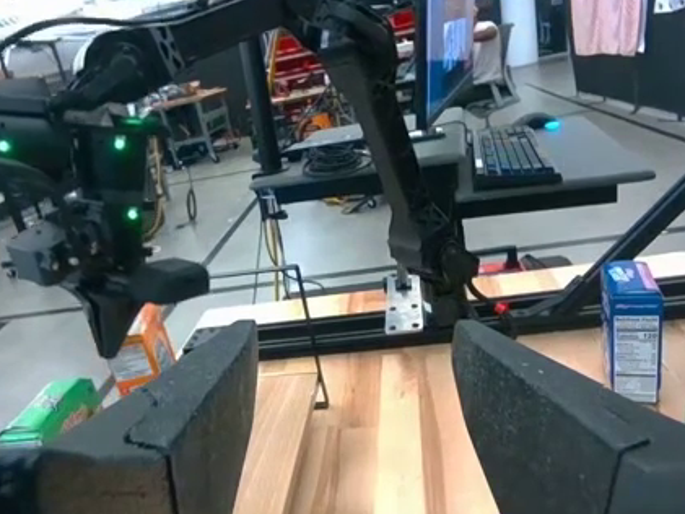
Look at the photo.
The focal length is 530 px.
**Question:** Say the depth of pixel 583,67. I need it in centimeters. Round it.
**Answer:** roughly 569 centimeters

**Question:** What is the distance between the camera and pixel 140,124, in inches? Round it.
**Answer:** roughly 17 inches

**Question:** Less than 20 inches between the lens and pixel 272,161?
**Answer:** no

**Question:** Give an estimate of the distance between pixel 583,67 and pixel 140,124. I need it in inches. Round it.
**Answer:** roughly 244 inches

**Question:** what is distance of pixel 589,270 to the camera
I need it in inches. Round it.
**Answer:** roughly 26 inches

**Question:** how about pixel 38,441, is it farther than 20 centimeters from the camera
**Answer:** yes

